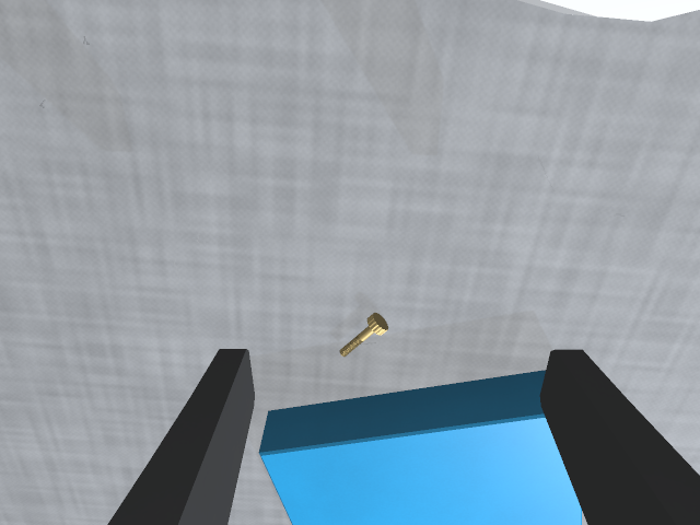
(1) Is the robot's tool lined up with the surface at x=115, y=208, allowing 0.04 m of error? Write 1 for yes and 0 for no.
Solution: 0
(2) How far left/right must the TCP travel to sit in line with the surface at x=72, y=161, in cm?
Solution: Left 9.1 cm.
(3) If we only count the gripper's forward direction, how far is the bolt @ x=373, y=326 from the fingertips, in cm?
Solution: 3.3 cm.
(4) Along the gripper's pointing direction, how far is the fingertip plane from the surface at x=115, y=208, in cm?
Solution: 4.0 cm.
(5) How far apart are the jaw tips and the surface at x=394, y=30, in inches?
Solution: 3.3 in.
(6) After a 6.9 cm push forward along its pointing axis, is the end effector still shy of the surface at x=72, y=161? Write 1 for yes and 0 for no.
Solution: 0
